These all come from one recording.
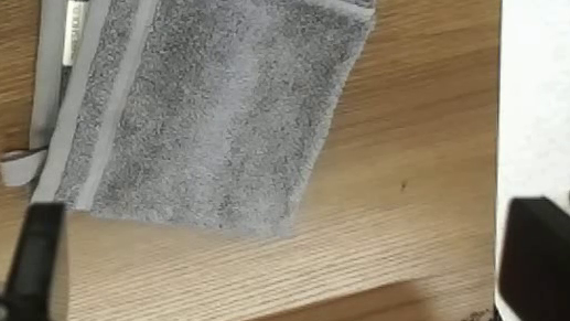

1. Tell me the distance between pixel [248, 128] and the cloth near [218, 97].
2.7 cm
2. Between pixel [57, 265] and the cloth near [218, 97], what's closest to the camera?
pixel [57, 265]
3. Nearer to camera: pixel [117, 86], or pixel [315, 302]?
pixel [117, 86]
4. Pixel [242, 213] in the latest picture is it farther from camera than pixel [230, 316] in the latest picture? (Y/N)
N
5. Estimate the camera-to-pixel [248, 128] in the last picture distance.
47.4 cm
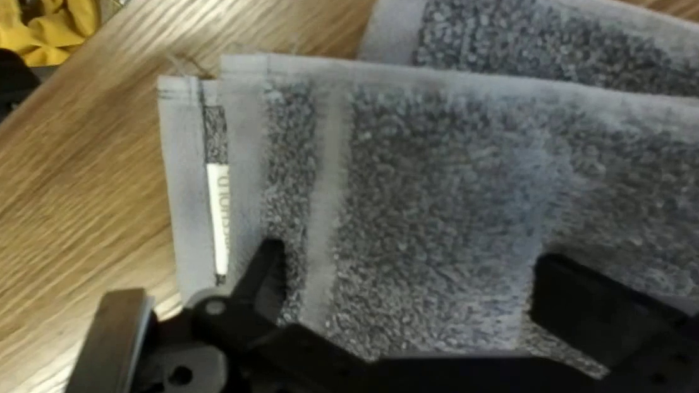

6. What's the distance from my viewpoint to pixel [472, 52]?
13.1 cm
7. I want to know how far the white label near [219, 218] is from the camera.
15.5 cm
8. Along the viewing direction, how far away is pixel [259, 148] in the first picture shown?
48.1 cm
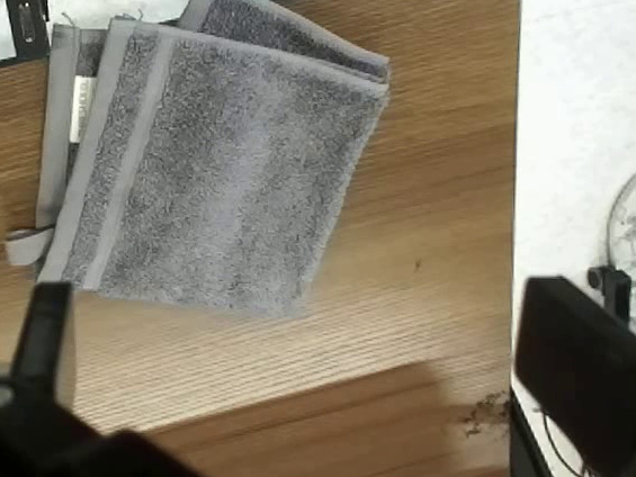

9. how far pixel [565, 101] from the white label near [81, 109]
102.7 cm
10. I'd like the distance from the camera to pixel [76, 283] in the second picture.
17.6 cm
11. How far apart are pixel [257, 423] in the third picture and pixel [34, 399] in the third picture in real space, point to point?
50.1 cm
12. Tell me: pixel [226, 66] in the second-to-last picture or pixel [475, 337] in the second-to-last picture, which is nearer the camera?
pixel [226, 66] in the second-to-last picture
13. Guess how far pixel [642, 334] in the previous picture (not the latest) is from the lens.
9.6 cm
